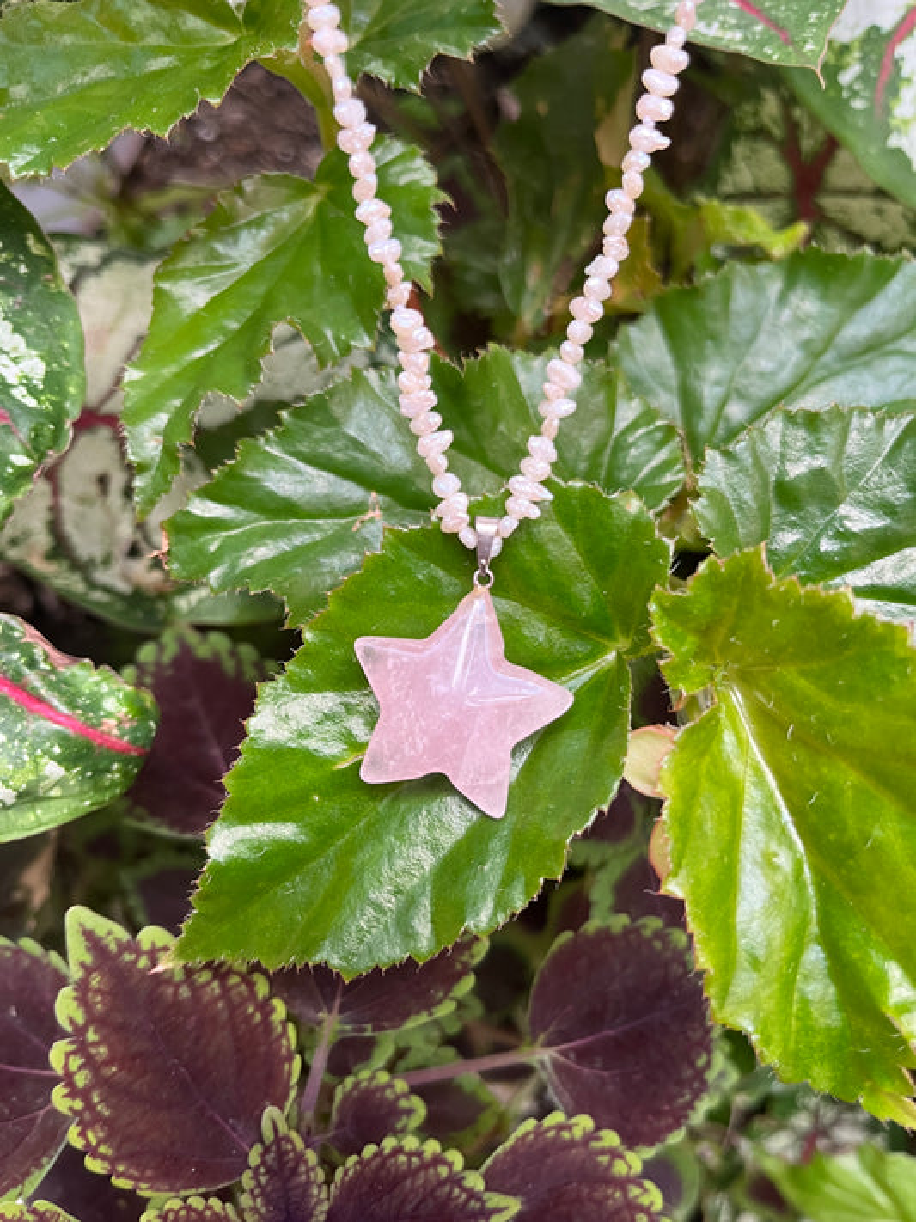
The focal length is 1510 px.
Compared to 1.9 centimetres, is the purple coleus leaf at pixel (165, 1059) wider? yep
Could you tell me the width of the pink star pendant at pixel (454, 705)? Edge to edge, the pink star pendant at pixel (454, 705) spans 2.9 centimetres.
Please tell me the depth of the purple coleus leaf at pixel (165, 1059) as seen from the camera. From the look of it, the purple coleus leaf at pixel (165, 1059) is 22.1 centimetres from the camera.
